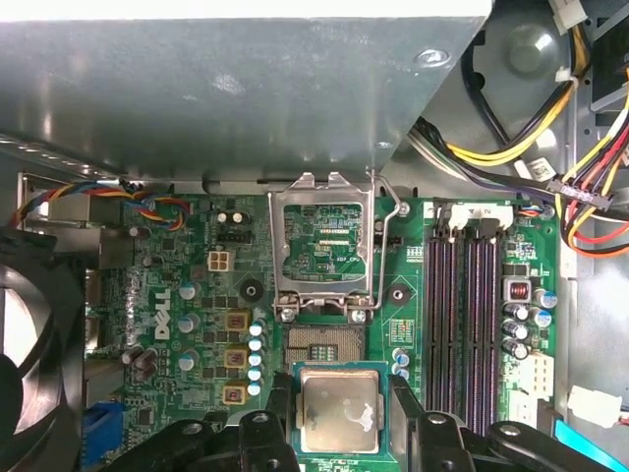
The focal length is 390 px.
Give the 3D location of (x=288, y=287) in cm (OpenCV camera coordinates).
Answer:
(-1.3, 2.3, 19.3)

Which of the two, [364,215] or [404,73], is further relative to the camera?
[364,215]

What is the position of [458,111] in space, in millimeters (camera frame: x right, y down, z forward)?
(77, -70, 208)

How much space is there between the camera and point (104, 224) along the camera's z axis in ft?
0.611

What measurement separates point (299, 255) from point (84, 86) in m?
0.128

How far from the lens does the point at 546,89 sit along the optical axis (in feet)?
0.681

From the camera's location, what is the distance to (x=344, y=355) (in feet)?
0.643

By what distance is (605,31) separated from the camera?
0.621 ft

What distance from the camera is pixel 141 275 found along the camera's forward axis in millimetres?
201

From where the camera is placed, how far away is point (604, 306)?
209 mm

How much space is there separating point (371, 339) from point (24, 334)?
0.147 metres

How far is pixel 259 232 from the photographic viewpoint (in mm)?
200

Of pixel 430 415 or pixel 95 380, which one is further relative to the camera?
pixel 95 380

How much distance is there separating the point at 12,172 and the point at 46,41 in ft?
0.377

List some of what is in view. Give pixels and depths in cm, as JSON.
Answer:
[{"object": "fan", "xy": [28, 344], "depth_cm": 13.6}, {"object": "cpu", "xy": [339, 413], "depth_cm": 15.2}, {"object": "green board", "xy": [167, 284], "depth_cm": 20.1}, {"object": "open socket", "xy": [322, 346], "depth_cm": 19.6}]

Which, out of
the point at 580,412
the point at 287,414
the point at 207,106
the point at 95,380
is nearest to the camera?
the point at 207,106

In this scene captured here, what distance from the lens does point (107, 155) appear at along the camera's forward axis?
156 millimetres

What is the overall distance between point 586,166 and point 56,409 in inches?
9.11
